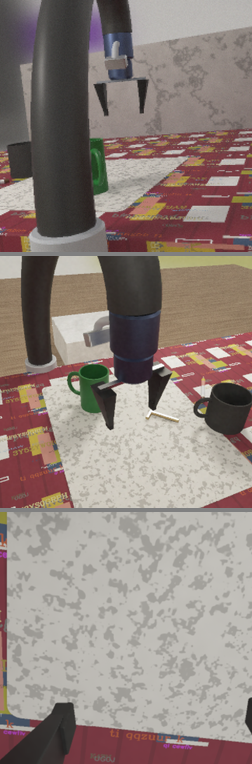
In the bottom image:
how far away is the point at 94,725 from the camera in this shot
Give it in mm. 285
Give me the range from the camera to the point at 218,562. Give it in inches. 8.7
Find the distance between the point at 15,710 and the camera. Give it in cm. 27.7
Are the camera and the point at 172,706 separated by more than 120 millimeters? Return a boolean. true
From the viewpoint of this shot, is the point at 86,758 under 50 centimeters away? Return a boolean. true
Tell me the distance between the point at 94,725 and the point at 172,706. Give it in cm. 8.3
